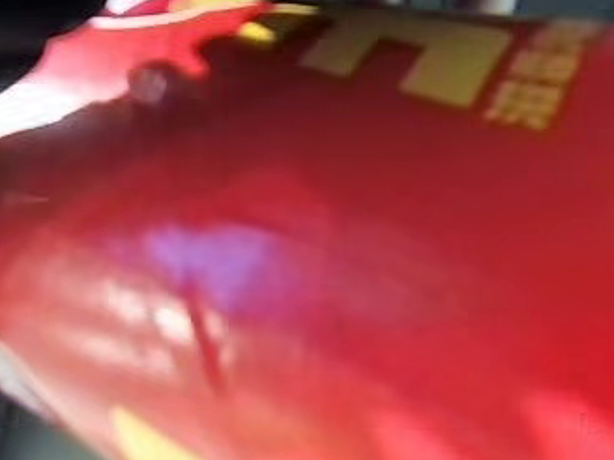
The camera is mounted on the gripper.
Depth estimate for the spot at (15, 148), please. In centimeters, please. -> 8.4 centimeters
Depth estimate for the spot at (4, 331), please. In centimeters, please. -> 8.0 centimeters
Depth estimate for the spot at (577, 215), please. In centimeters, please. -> 5.5 centimeters
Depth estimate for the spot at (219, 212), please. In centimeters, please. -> 6.8 centimeters
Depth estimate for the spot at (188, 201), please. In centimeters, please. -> 7.0 centimeters
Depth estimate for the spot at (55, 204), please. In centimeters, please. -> 7.8 centimeters
